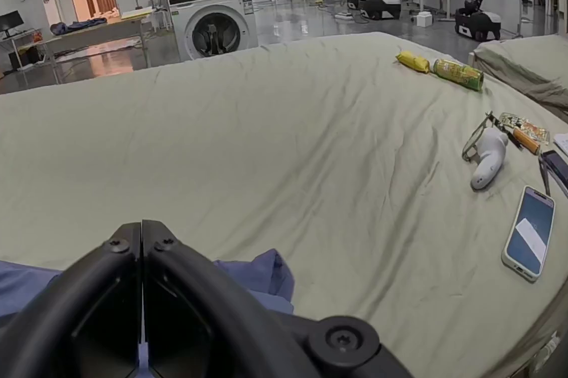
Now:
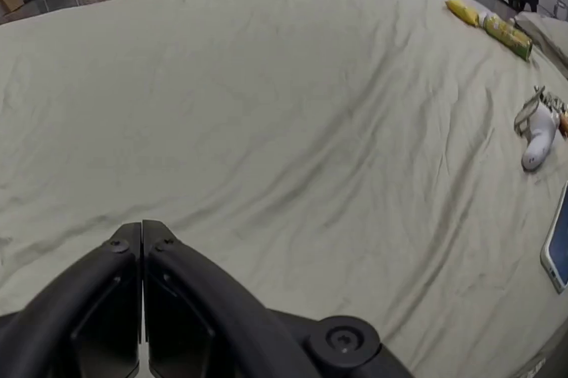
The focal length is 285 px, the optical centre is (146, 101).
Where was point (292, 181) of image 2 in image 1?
[245, 233]
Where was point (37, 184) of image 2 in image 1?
[25, 244]
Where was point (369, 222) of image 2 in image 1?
[315, 259]
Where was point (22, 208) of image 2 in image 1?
[12, 264]
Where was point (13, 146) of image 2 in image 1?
[2, 212]
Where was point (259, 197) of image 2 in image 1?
[217, 247]
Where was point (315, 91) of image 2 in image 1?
[267, 157]
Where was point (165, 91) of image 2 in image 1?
[137, 165]
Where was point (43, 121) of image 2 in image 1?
[29, 190]
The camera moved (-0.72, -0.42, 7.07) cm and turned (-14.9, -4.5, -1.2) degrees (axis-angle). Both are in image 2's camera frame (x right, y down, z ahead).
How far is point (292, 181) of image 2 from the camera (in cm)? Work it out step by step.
Same point in image 1: (245, 233)
Lens distortion: too large to triangulate
Estimated depth ≈ 27.3 cm
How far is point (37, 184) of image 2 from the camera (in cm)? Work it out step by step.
Same point in image 1: (25, 244)
Lens distortion: too large to triangulate
Estimated depth ≈ 36.0 cm
